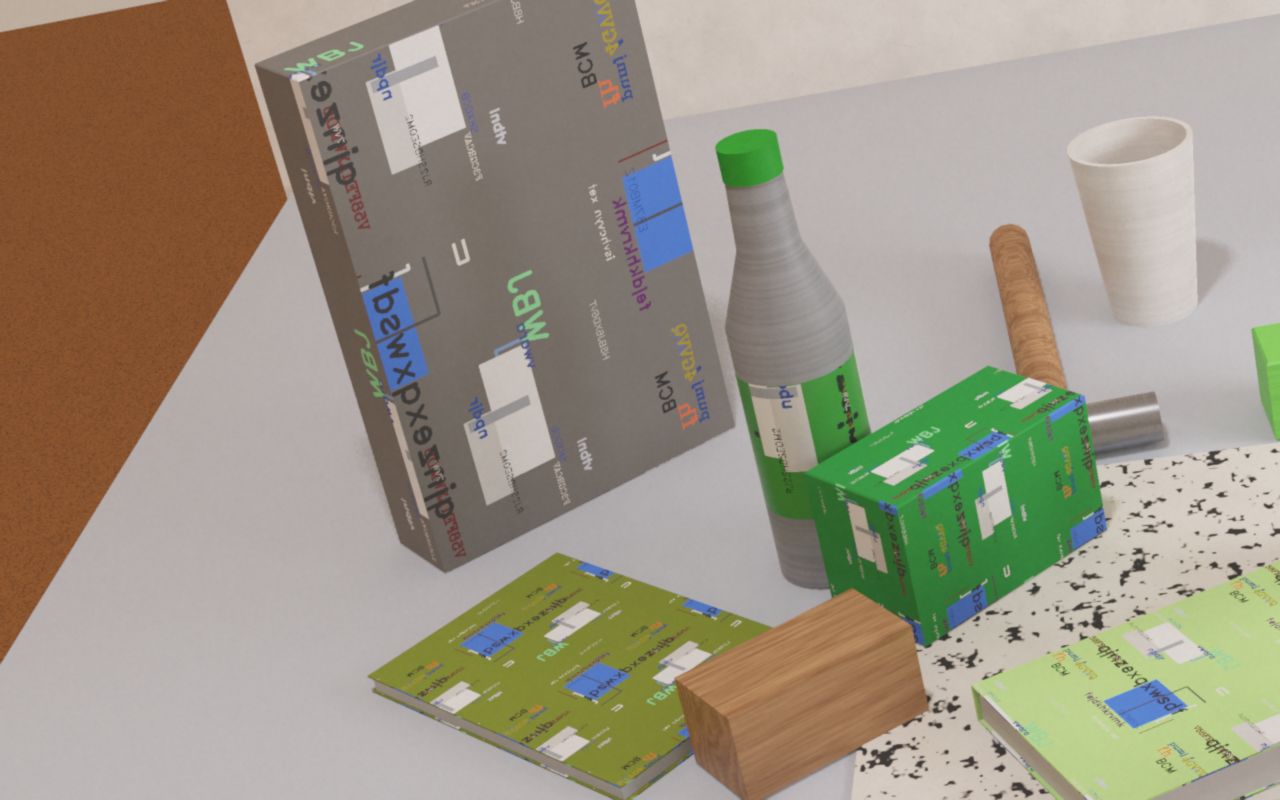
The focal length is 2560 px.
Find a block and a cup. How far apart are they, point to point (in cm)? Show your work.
Block: pixel (802, 694), depth ≈ 113.0 cm
Cup: pixel (1140, 215), depth ≈ 143.0 cm
Gap in the image plane ≈ 31.3 cm
Depth gap = 143.0 - 113.0 = 30.0 cm
Distance = √(gap in the image plane² + depth gap²) = √(31.3² + 30.0²) = 43.4 cm
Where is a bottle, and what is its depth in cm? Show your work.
Pixel: (786, 348)
Opposite edges: (734, 370), (852, 343)
Size in the image = √((852 - 734)² + (370 - 343)²) = 121 px
Actual size ≈ 5.9 cm
Distance from the camera = focal length × actual size / size in the image = 2560 × 5.9 / 121 = 124.8 cm
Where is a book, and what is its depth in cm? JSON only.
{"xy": [570, 673], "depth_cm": 125.1}
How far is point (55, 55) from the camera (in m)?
5.586
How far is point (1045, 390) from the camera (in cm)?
125.4
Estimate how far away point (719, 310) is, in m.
1.626
